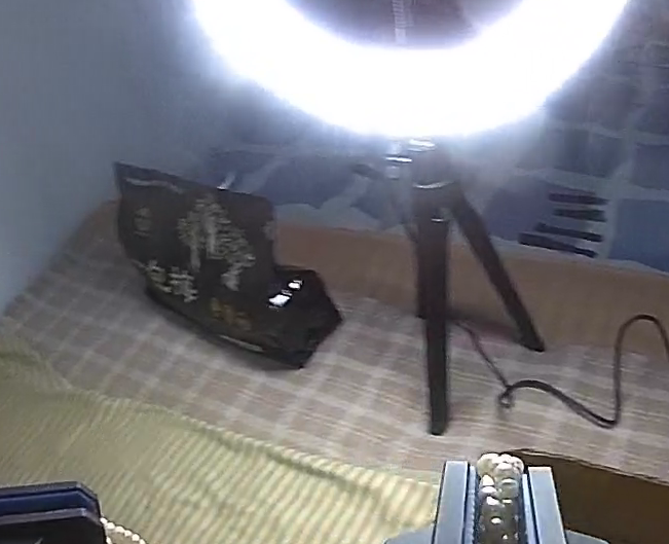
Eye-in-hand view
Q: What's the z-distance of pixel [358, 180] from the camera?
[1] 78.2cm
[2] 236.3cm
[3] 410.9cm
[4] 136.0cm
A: 1
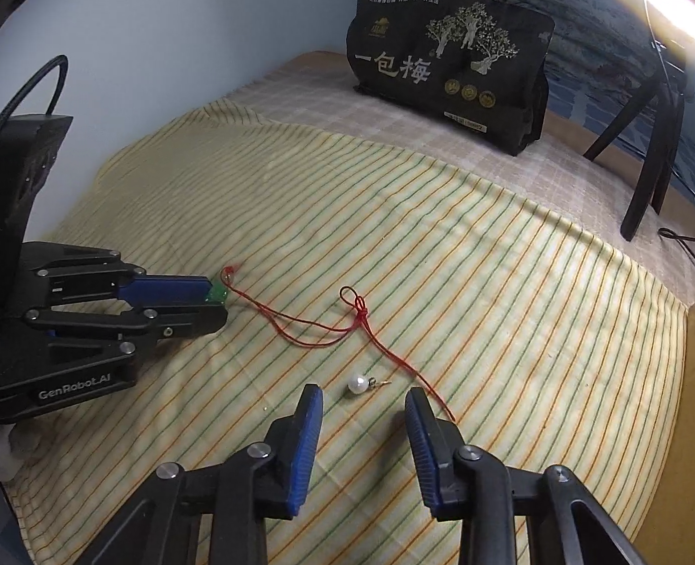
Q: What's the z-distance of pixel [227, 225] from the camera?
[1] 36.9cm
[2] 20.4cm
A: 2
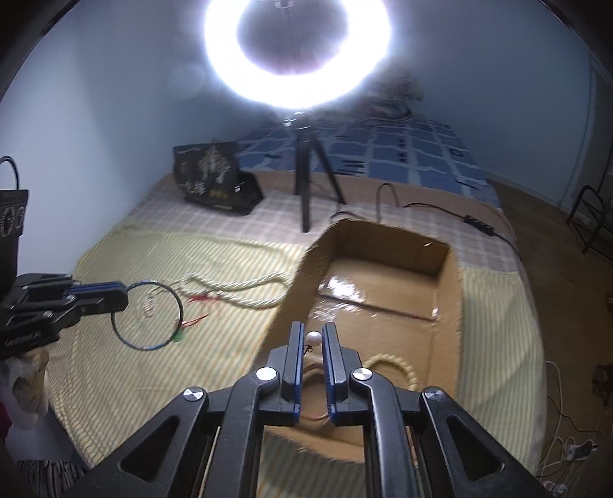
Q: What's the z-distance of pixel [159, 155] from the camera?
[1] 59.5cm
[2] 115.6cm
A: 1
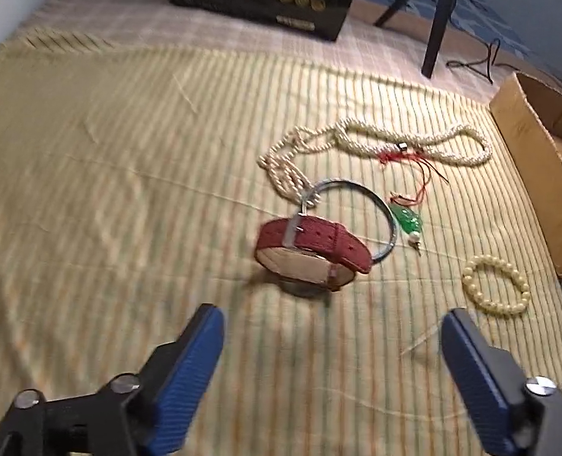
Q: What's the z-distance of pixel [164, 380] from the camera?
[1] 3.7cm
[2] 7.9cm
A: 2
